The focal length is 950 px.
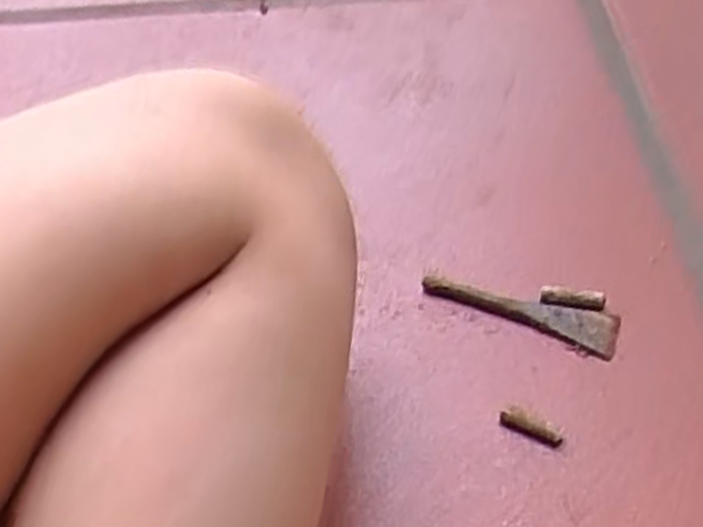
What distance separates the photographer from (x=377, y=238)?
0.532 m

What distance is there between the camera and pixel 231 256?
342mm

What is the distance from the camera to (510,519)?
1.372ft

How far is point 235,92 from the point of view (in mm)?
382

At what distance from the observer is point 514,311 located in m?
0.497

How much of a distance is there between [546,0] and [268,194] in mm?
461

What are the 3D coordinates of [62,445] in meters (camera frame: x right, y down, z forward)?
(-0.092, 0.058, 0.306)

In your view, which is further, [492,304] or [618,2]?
[618,2]

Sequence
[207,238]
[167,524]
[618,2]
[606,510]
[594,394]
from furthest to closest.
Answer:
[618,2] → [594,394] → [606,510] → [207,238] → [167,524]

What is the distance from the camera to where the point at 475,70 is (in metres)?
0.652

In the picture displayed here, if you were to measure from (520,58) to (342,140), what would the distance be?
15.8 cm

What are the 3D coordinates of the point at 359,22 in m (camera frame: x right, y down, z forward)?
(0.006, -0.169, 0.664)

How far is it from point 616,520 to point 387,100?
318 millimetres

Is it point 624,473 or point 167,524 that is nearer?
point 167,524

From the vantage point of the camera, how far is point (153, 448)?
30.4 cm

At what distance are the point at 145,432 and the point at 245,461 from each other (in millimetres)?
33

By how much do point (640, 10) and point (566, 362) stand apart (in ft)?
1.213

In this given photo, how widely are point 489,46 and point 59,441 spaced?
0.457 meters

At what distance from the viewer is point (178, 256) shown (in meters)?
0.328

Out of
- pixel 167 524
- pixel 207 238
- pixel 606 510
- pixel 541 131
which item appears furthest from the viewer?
pixel 541 131

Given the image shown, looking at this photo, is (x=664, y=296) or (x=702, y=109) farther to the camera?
(x=702, y=109)

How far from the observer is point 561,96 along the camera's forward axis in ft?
2.059

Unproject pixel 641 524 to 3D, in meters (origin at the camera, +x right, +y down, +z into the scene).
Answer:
(0.127, 0.114, 0.412)
